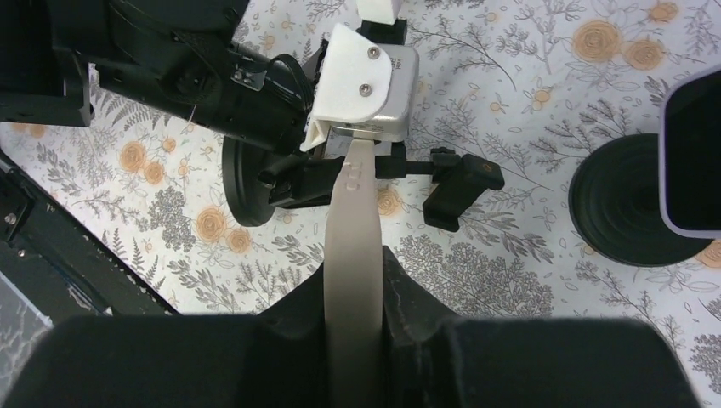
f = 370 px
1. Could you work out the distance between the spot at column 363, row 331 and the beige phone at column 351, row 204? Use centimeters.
Close to 3.4 cm.
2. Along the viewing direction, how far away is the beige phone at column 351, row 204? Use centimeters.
9.8 cm from the camera.
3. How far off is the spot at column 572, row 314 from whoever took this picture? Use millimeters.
323 mm from the camera.
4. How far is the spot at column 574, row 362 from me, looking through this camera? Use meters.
0.032 m or so.
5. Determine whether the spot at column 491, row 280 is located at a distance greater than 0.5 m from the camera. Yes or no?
no
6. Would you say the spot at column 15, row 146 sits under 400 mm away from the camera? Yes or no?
no
